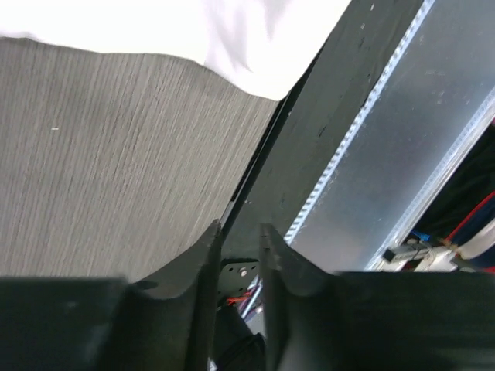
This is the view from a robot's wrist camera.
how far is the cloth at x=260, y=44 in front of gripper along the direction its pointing Roughly 15.2 cm.
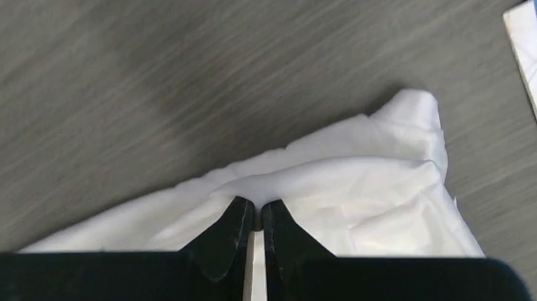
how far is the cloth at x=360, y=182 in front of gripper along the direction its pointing Roughly 1.5 cm.
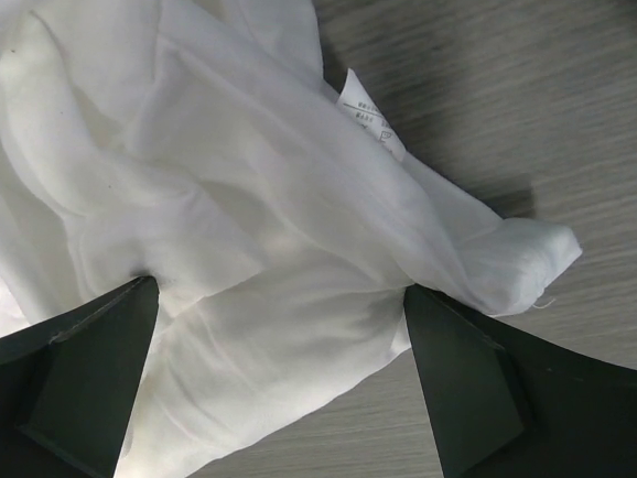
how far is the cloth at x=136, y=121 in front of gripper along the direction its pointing Roughly 2.6 cm.
